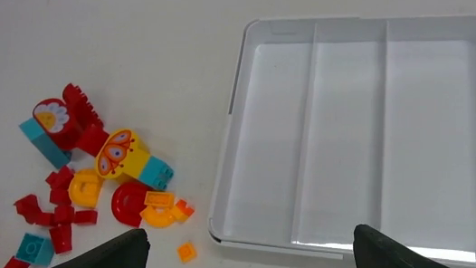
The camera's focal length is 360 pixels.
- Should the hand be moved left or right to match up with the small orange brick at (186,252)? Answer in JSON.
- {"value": "left"}
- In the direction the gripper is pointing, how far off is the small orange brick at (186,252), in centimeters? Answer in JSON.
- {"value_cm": 11.6}
